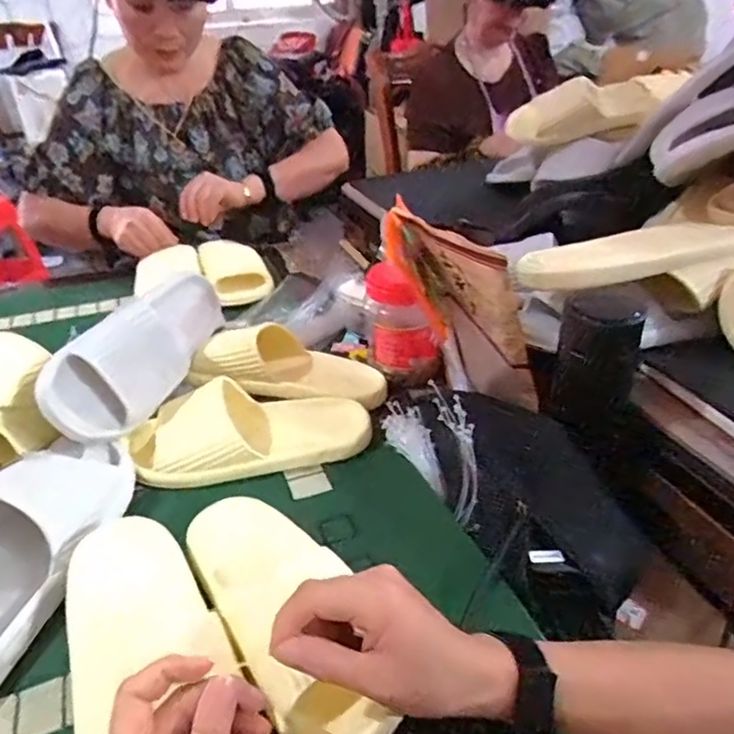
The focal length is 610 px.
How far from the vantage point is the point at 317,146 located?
1.197m

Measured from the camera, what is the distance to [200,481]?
607 millimetres

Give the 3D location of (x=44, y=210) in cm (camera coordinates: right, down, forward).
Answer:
(-58.0, -28.1, 109.8)

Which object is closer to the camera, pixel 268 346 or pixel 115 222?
pixel 268 346

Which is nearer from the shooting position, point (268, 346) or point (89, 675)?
point (89, 675)

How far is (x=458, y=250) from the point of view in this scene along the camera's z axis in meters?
0.544

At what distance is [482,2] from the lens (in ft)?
4.412

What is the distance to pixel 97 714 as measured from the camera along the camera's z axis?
39.4cm

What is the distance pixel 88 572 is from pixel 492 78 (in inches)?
57.81

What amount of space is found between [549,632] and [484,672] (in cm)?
12.0

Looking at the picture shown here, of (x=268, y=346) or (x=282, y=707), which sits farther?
(x=268, y=346)

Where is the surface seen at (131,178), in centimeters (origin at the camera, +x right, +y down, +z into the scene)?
(-44.0, -35.2, 113.8)

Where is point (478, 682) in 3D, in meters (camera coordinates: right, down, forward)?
(0.064, 0.182, 0.351)

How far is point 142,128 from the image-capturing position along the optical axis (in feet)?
3.632

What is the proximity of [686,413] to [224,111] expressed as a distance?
96.6cm

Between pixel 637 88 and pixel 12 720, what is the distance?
1050 millimetres

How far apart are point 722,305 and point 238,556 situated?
18.68 inches

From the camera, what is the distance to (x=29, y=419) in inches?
23.69

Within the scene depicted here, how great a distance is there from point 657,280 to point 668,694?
1.101ft

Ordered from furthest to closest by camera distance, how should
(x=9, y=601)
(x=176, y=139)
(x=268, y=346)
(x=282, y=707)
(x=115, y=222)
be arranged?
(x=176, y=139) > (x=115, y=222) > (x=268, y=346) > (x=9, y=601) > (x=282, y=707)

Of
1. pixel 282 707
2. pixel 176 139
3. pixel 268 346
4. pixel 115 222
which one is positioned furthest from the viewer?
pixel 176 139

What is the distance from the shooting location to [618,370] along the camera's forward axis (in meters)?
0.572

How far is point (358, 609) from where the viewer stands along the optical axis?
0.341m
